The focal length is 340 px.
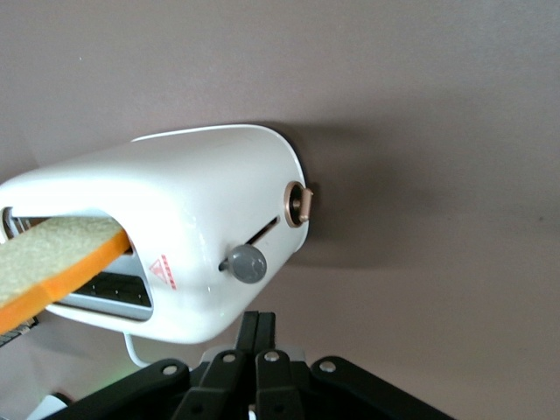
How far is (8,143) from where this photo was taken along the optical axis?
1.643 feet

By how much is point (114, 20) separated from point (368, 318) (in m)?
0.401

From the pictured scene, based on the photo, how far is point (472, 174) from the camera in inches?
10.12

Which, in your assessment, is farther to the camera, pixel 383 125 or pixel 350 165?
pixel 350 165

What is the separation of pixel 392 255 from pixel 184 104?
25.3 centimetres

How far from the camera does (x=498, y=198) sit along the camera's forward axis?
0.256 meters

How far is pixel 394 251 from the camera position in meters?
0.307

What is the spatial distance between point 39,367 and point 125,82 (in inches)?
30.58

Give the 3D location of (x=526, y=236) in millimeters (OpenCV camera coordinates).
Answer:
(187, 20, 257)

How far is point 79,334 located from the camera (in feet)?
2.107

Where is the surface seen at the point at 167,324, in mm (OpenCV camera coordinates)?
(-76, 74, 219)

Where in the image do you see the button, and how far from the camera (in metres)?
(246, 263), 0.193 metres

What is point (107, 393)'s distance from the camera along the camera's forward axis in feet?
0.297

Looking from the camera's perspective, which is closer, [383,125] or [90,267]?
[90,267]

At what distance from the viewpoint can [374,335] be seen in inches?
13.78

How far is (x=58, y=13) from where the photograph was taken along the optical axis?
368 mm

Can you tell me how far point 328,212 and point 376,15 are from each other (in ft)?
0.542

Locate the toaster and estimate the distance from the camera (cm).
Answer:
[202, 211], 19.6 cm

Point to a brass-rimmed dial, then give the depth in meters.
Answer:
[298, 204], 0.281 meters
